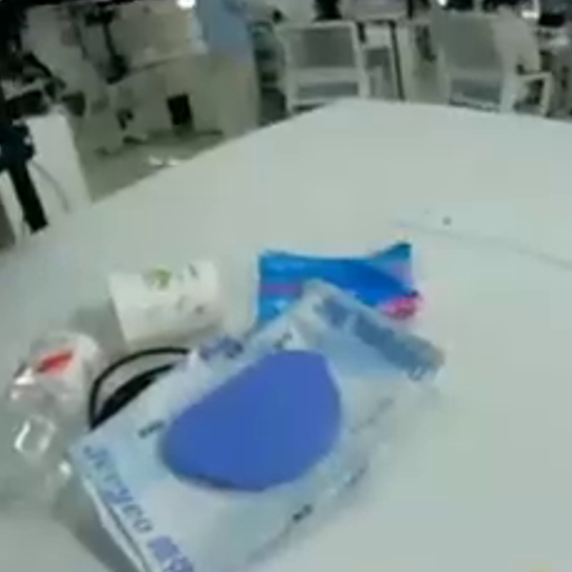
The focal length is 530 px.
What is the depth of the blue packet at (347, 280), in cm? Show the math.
Real size ≈ 12.3 cm
Edge pixels: (257, 282), (410, 279)
Size in the image = sqrt((410 - 257)^2 + (282 - 279)^2) = 153 px
Distance from the camera = focal length * real size / size in the image = 530 * 12.3 / 153 = 42.6 cm
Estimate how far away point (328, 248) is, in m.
0.504
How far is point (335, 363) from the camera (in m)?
0.319
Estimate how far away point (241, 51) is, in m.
3.257
